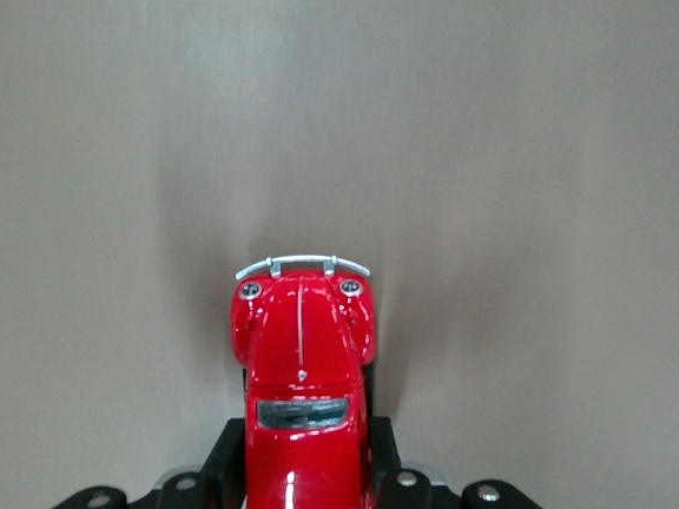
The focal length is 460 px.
Relative to the camera, pixel (522, 84) sits at a depth of 149 mm.
Between the red beetle toy at pixel (301, 395) and pixel (659, 202), the one that lies farther from the camera is pixel (659, 202).
The 3D distance between the red beetle toy at pixel (301, 395) and pixel (659, 202) comes to 136 mm.
Pixel (228, 100) lies at roughly 146 mm from the camera.
Pixel (226, 364) sits 157 mm from the camera.
The estimated depth of pixel (349, 159) from the camera is 150 mm.
The distance between the lens and pixel (442, 332) is 158 mm.
